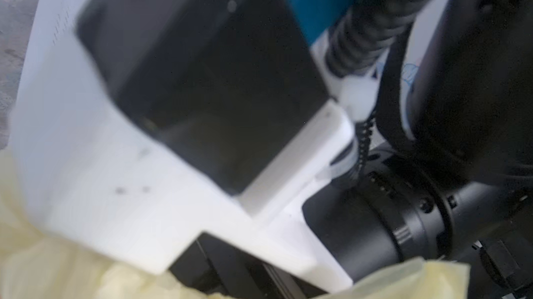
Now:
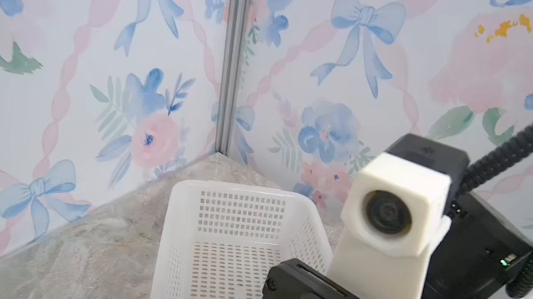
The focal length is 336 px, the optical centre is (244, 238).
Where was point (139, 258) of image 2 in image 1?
[7, 87]
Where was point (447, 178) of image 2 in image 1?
moved
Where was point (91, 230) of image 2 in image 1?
out of view
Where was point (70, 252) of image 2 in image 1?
out of view
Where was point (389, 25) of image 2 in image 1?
out of view
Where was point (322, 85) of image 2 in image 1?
out of view
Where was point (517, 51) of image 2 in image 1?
out of view
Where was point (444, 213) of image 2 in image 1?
moved
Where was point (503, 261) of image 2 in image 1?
moved
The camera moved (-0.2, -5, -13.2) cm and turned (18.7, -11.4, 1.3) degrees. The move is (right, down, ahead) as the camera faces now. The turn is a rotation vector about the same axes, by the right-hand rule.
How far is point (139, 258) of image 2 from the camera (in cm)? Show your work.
In image 1: (7, 87)
Lens distortion: small, but non-square pixels can throw off triangulation
Depth ~ 59.2 cm
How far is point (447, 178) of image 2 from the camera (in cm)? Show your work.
In image 1: it moved, so can't triangulate
Depth ~ 12.6 cm
